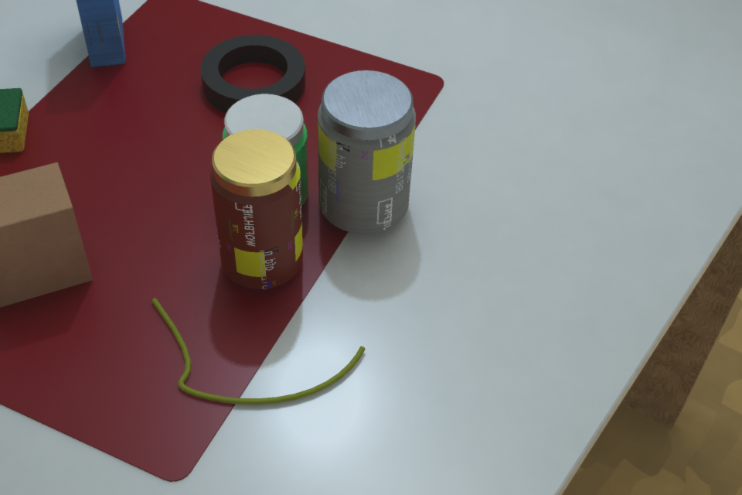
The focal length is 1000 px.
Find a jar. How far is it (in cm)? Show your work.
Pixel: (365, 151)
Edge pixels: (366, 70), (366, 233)
Size in pixels = 233 - 70 = 163 px
Actual size: about 15.4 cm
Depth = focal length * actual size / size in pixels = 1000 * 15.4 / 163 = 94.5 cm
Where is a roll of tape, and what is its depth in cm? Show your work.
Pixel: (251, 53)
Edge pixels: (202, 78), (304, 64)
Size in pixels = sqrt((304 - 202)^2 + (78 - 64)^2) = 103 px
Actual size: about 11.3 cm
Depth = focal length * actual size / size in pixels = 1000 * 11.3 / 103 = 109.7 cm
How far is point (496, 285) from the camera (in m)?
0.931
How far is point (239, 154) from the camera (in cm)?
83.8
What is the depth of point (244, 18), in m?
1.190
